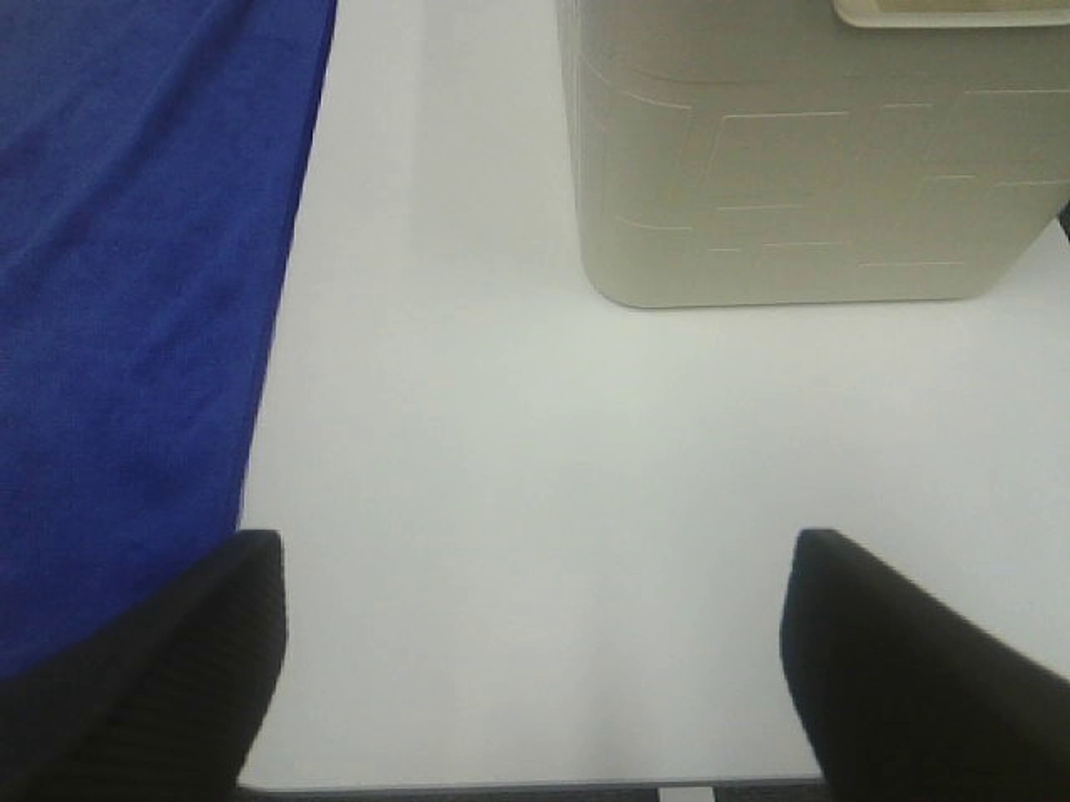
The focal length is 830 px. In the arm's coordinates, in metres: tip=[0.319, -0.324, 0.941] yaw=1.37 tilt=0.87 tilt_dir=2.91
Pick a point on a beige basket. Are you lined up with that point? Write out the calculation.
Beige basket: pixel (803, 186)
Where the gripper would land if lowered straight down: (494, 737)
Error right in the image ≈ 0.119 m
Error up in the image ≈ 0.201 m
Image right, in the arm's axes = (cos(yaw), sin(yaw)) = (cos(1.37), sin(1.37)) = (0.199, 0.980)
Image up, in the arm's axes = (-sin(yaw), cos(yaw)) = (-0.980, 0.199)
Move = error right · image right + error up · image up = 0.119 · (0.199, 0.980) + 0.201 · (-0.980, 0.199) = (-0.173, 0.157) m
New position = tip + move = (0.319, -0.324) + (-0.173, 0.157) = (0.146, -0.167) m
Length of the move = √((-0.173)² + 0.157²) = 0.234 m
Lined up (within 0.02 m)? 0.234 ≥ 0.02, so no
